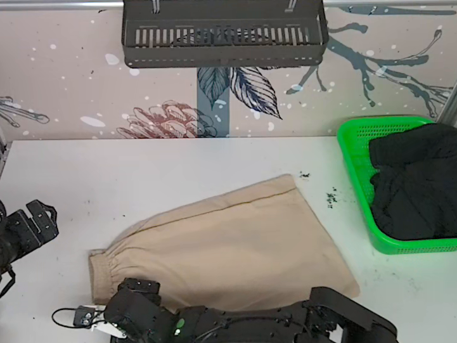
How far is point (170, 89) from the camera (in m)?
1.153
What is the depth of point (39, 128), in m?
1.227
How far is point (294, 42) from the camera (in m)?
0.940
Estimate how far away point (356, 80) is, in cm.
113.6
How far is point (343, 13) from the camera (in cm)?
100.6
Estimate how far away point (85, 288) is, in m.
0.961
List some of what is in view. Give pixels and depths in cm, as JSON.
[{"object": "black hanging wire basket", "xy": [176, 32], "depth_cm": 95.3}]
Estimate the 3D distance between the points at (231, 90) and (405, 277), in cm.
58.8
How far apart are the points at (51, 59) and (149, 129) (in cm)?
30.5
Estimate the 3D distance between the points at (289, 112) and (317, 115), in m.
0.074
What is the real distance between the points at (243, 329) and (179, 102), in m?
0.724
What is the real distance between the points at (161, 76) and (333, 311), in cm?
75.6
